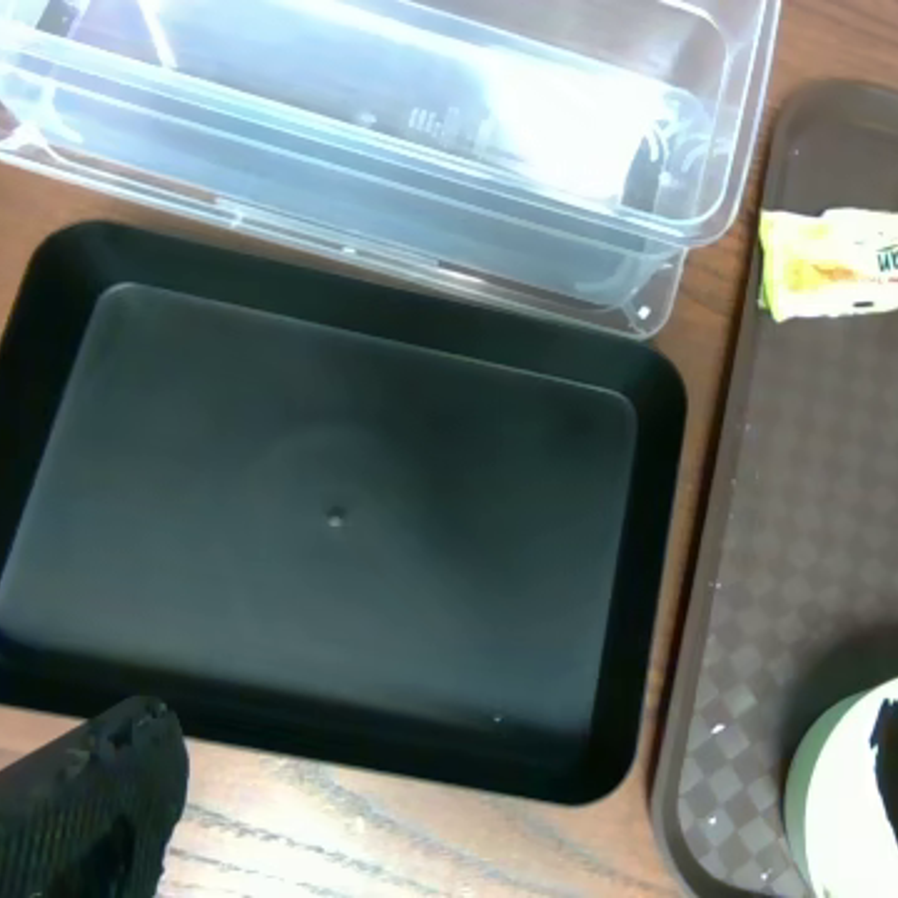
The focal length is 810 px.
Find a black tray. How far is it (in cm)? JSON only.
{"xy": [300, 525], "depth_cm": 34.2}
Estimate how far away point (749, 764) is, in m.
0.345
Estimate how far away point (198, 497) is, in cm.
33.9
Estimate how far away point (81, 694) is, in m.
0.314
